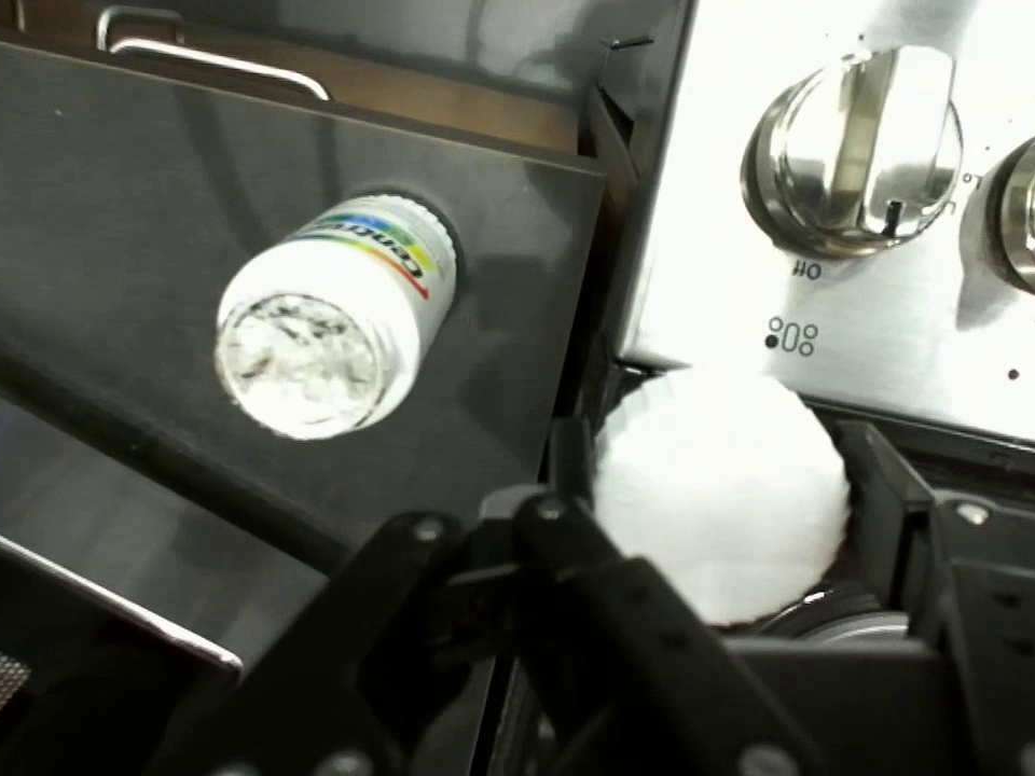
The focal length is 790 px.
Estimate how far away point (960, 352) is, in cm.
22.4
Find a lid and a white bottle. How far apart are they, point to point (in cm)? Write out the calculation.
Lid: pixel (717, 506), depth ~ 15.8 cm
White bottle: pixel (323, 324), depth ~ 19.4 cm
Gap in the image plane ~ 9.8 cm
Depth gap = 19.4 - 15.8 = 3.6 cm
Total distance = sqrt(gap in the image plane**2 + depth gap**2) = sqrt(9.8**2 + 3.6**2) = 10.4 cm
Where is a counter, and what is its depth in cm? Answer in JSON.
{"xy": [99, 163], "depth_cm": 28.0}
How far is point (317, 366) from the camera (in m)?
0.20
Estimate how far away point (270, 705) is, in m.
0.08
